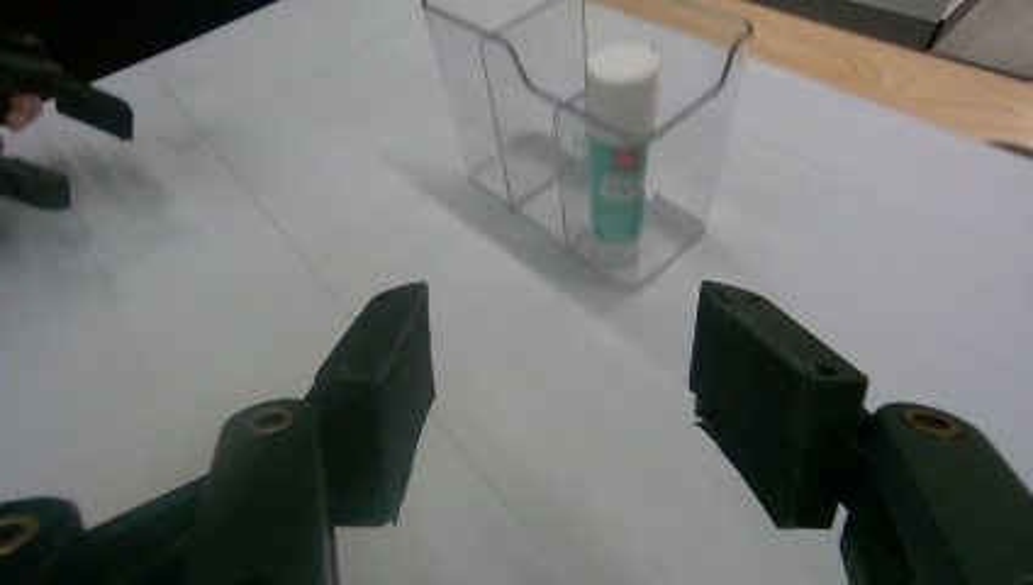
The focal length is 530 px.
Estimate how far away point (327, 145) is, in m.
0.349
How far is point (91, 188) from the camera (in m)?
0.351
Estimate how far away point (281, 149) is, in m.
0.352
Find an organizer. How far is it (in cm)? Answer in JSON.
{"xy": [549, 30], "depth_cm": 24.4}
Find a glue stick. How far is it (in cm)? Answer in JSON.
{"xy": [622, 76], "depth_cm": 18.5}
